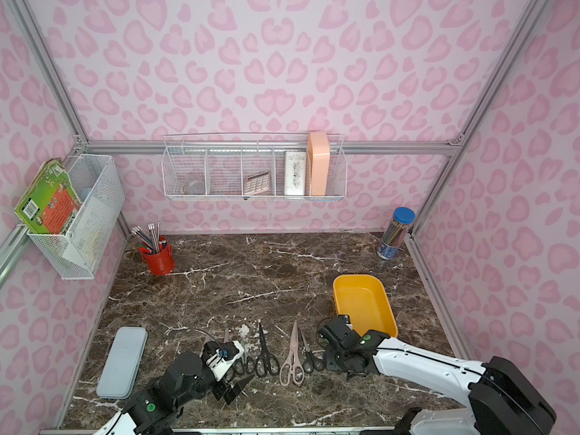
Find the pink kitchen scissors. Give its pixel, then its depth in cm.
(292, 367), 87.4 cm
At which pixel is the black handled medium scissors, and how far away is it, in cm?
(311, 362), 89.2 cm
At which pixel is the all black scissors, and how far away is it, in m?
(267, 362), 0.892 m
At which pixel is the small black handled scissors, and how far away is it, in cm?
(243, 365), 89.0 cm
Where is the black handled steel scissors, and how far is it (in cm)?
(227, 345), 65.5 cm
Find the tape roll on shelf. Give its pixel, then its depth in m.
(196, 186), 0.975 m
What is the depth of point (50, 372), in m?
0.83
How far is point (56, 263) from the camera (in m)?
0.77
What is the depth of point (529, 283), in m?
0.77
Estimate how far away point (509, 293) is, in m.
0.83
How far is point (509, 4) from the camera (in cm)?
71.6
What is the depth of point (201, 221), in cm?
124.1
